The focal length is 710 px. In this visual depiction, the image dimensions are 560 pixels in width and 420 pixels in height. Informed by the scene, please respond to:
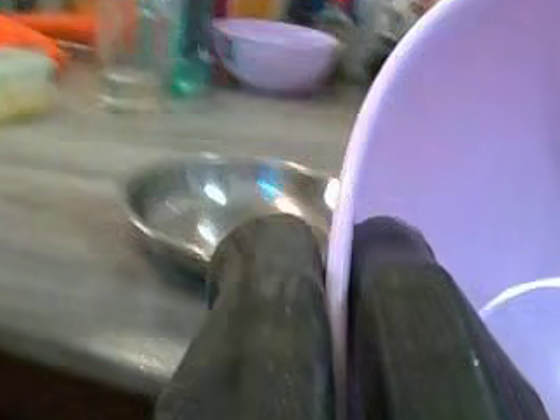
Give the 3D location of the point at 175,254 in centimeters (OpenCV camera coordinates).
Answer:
(-5.5, 2.3, 37.1)

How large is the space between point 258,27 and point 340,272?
0.78 meters

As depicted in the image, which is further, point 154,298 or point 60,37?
point 60,37

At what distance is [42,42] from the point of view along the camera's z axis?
744mm

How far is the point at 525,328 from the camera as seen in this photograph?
0.14 metres

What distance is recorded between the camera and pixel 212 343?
0.07 meters

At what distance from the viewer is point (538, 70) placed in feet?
0.41

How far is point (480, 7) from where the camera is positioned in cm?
10.5

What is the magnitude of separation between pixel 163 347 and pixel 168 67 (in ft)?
1.31

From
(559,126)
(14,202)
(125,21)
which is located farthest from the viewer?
(125,21)

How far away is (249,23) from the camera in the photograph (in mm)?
835

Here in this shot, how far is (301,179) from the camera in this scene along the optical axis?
0.46 m

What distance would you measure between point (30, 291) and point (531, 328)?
0.27m

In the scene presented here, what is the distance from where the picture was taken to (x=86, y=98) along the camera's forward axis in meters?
0.66

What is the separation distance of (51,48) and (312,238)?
2.376ft

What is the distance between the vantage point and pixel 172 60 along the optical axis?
67.8 cm

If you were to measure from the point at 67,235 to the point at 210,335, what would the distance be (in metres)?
0.36

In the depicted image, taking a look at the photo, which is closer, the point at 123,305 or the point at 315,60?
the point at 123,305

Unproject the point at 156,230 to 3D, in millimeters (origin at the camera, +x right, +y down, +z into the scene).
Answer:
(-71, 11, 409)

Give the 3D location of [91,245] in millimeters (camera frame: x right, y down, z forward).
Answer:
(-106, 20, 397)

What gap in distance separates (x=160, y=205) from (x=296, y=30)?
0.47m

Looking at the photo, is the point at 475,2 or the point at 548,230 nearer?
the point at 475,2

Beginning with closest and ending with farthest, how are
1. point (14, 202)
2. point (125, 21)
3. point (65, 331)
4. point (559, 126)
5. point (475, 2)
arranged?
point (475, 2), point (559, 126), point (65, 331), point (14, 202), point (125, 21)
